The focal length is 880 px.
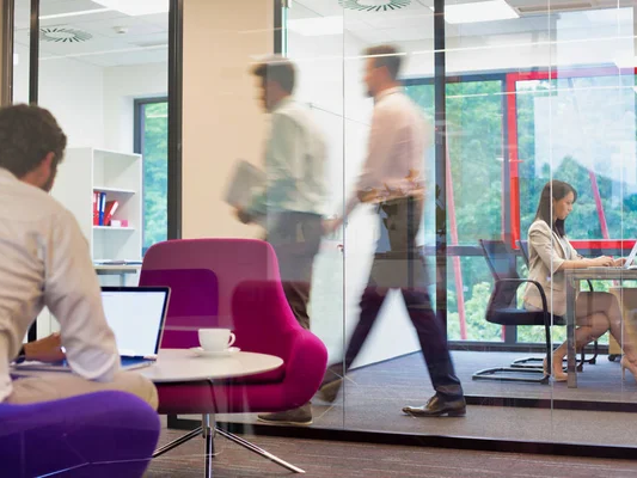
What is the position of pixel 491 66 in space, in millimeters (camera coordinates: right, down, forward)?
(658, -656, 3330)

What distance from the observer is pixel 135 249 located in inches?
102

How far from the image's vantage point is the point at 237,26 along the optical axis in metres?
3.60

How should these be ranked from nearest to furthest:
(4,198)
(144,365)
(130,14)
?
(4,198) < (144,365) < (130,14)

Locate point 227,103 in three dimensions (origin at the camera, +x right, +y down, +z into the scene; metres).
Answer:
(-0.38, -0.57, 3.67)

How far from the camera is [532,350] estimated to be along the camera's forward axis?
3.25 meters

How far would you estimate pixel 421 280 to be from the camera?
11.2 ft

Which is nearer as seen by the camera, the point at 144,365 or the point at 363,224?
the point at 144,365

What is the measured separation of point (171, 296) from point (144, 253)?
0.34 m

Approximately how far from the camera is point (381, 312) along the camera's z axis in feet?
11.4

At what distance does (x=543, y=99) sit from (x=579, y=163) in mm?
274

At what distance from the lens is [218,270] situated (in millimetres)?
2965

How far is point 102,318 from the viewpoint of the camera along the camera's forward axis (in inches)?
63.3

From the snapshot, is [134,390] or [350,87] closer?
[134,390]

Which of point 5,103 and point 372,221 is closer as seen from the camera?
point 5,103

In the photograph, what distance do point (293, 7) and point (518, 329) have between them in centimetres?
157

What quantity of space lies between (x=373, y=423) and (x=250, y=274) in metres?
0.90

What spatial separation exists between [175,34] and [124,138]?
841 mm

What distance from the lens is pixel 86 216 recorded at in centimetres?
206

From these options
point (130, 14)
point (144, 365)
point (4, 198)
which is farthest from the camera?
point (130, 14)

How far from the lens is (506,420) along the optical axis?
330 centimetres

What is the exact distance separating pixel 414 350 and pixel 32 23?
5.84 feet

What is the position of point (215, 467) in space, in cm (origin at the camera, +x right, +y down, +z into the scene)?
(-36, 81, 310)
